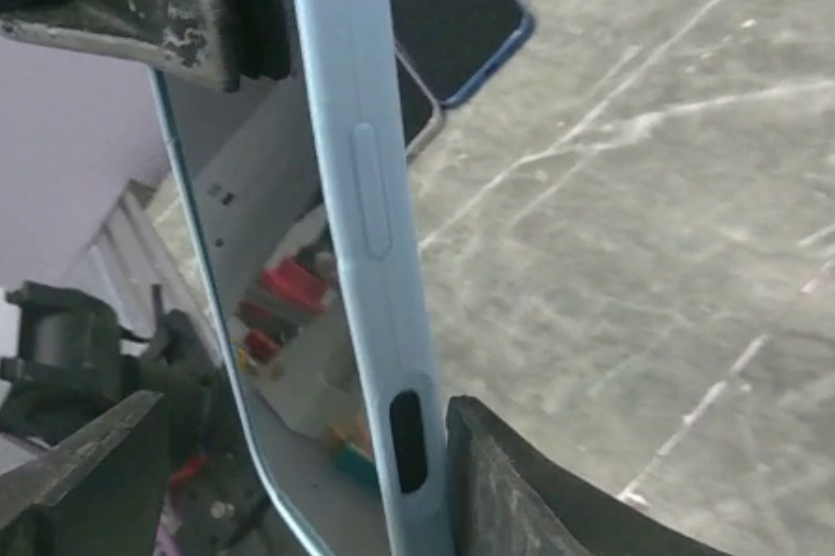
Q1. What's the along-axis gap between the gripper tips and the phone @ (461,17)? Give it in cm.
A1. 37

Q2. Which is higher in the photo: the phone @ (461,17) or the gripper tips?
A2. the phone @ (461,17)

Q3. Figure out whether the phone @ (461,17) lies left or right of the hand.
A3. right

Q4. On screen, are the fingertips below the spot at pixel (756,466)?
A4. no

